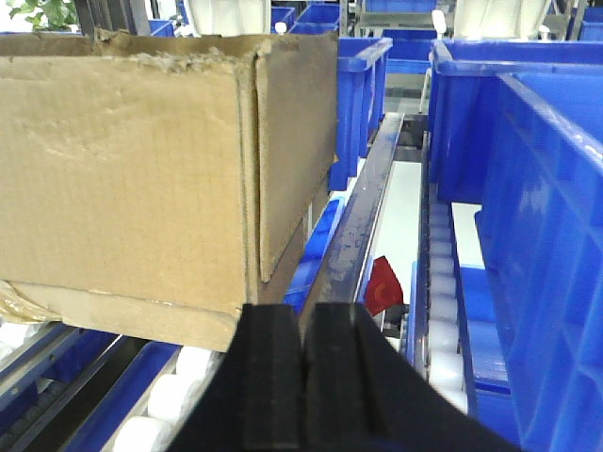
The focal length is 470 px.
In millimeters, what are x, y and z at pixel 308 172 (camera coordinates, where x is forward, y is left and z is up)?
(433, -6, 36)

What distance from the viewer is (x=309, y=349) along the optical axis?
3.71 inches

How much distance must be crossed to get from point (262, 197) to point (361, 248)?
19.5 centimetres

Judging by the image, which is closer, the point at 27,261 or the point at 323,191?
the point at 27,261

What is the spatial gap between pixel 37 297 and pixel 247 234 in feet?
0.581

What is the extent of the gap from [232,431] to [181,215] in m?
0.221

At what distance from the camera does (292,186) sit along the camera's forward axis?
1.197 feet

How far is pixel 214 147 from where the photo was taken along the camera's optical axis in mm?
258

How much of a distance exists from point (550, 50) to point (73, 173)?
798mm

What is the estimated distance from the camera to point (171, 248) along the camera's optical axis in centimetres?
29.2

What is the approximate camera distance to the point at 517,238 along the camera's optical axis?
1.167 ft

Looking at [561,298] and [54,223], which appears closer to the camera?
[561,298]

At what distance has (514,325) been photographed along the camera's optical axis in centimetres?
33.6

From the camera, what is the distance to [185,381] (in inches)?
12.11

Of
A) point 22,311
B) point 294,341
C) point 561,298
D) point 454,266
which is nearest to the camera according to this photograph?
point 294,341

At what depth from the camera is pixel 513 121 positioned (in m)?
0.398

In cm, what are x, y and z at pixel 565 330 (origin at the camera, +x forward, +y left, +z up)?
(21.8, -12.1, -5.5)
